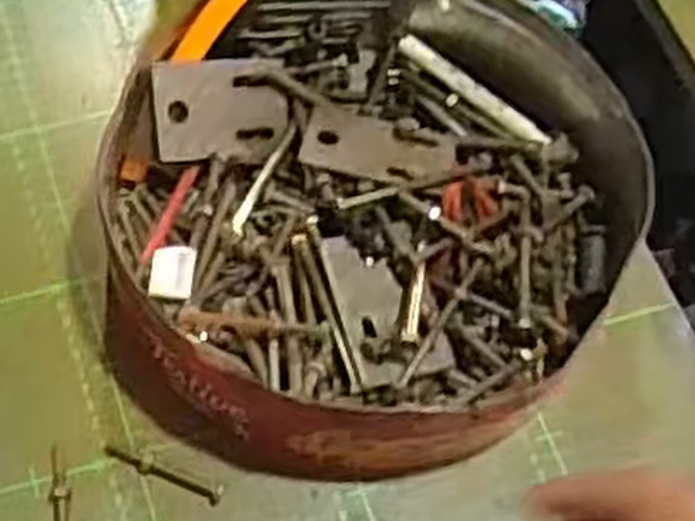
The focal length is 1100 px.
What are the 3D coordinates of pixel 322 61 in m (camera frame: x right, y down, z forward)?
(-0.017, -0.110, 0.639)

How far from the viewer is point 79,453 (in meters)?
0.520

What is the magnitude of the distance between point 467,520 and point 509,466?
0.036 meters

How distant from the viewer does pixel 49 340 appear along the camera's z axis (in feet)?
1.807

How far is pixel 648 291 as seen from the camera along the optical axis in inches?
24.29

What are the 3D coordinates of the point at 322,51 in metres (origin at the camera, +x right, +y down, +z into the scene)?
(-0.017, -0.115, 0.638)

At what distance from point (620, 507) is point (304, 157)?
26.9cm

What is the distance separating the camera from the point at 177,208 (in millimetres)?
575

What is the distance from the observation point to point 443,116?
2.074 feet

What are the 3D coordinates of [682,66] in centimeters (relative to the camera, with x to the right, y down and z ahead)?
(20.1, -11.5, 71.7)

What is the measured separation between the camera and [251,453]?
52.9cm

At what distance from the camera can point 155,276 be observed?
1.811 ft

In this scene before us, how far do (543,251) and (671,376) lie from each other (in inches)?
3.73

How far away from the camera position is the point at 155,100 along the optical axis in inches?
22.25

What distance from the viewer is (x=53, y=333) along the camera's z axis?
55.3 cm
